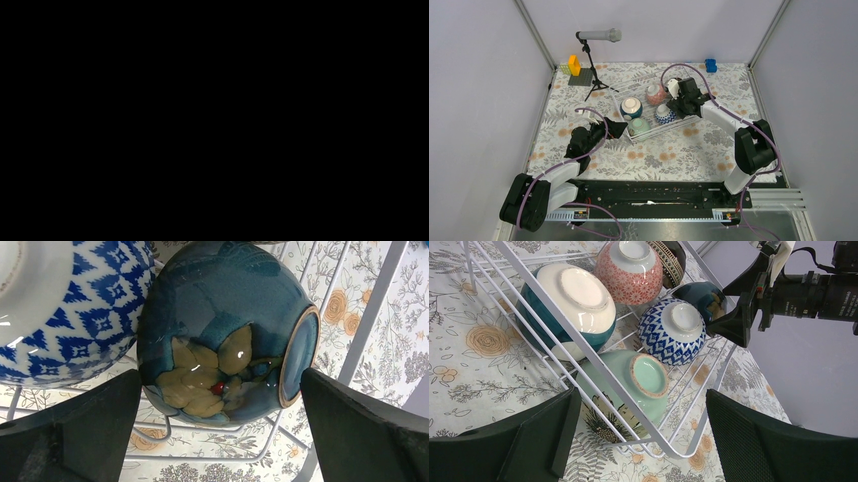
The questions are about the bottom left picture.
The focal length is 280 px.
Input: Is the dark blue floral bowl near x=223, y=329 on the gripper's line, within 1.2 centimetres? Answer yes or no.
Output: no
